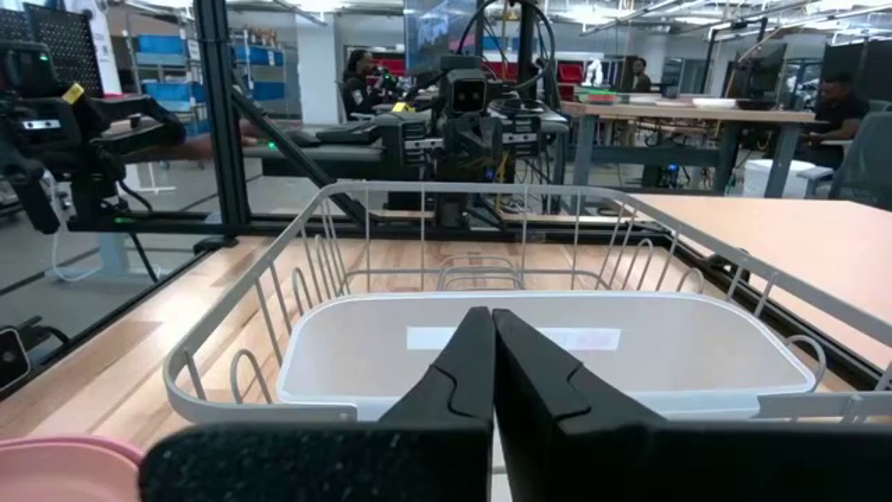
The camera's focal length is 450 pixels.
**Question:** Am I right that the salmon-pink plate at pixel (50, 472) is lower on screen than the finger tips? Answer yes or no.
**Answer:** Yes.

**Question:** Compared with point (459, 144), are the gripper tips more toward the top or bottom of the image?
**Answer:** The gripper tips are closer to the bottom edge than point (459, 144).

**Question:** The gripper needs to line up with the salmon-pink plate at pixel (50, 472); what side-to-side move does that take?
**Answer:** Should be 0.245 m to the left.

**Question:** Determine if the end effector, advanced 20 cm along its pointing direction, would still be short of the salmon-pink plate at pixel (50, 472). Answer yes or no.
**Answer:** No

